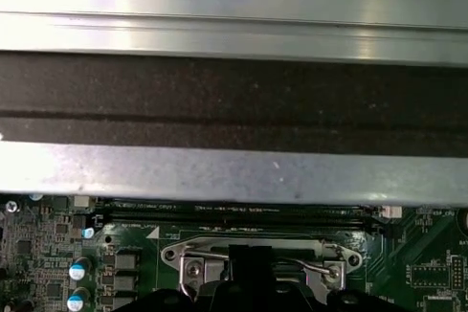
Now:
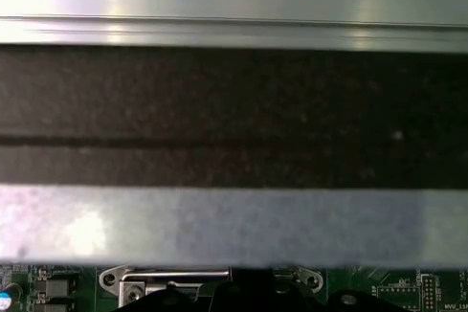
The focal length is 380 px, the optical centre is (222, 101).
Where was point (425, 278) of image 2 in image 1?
[454, 259]
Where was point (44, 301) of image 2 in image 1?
[111, 274]
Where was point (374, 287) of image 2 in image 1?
[408, 266]
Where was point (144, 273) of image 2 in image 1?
[202, 250]
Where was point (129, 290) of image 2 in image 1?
[189, 265]
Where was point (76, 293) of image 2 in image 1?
[139, 267]
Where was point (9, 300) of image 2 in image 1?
[82, 271]
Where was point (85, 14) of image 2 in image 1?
[138, 12]
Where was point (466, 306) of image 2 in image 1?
out of view
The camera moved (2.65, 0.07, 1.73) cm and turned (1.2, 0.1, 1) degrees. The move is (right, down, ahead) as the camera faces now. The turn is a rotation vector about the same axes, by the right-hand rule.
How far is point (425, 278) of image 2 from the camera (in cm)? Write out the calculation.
Same point in image 1: (454, 259)
Lens distortion: small
With the camera's turn undone = (454, 259) rotated by (-1.2, -0.1, -1) degrees = (458, 264)
Parallax in x = 458 - 425 = 33 px
Pixels from centre = 458 - 222 = 236 px
Depth = (focal length × move right - pixels from centre × move ahead) / parallax = (380 × 2.65 - 236 × 1.73) / 33 = (1007 - 408.28) / 33 = 598.72 / 33 = 18.1 cm
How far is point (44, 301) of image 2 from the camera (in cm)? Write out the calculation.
Same point in image 1: (111, 274)
Lens distortion: small
With the camera's turn undone = (111, 274) rotated by (-1.2, -0.1, -1) degrees = (112, 286)
Parallax in x = 112 - 44 = 68 px
Pixels from centre = 112 - 222 = -110 px
Depth = (focal length × move right - pixels from centre × move ahead) / parallax = (380 × 2.65 - (-110) × 1.73) / 68 = (1007 - (-190.3)) / 68 = 1197.3 / 68 = 17.6 cm
